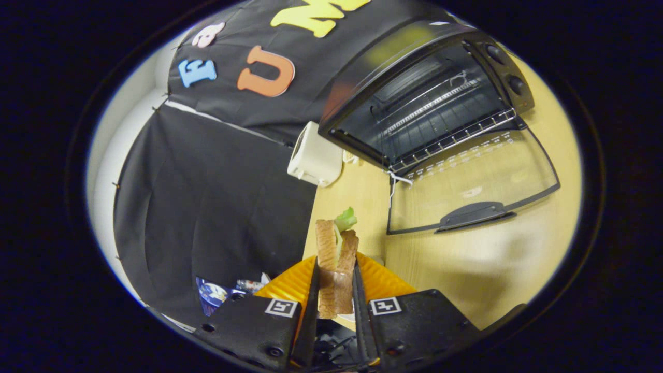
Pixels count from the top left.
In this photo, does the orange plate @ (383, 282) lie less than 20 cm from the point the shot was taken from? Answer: Yes.
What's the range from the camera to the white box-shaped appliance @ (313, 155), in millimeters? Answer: 470 mm, roughly.
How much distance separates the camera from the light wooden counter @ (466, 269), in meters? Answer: 0.14 m or so.
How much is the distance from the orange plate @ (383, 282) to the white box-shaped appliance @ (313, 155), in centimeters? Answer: Around 43 cm.
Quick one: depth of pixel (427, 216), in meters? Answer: It's 0.24 m away.
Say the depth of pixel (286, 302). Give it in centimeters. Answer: 6 cm.
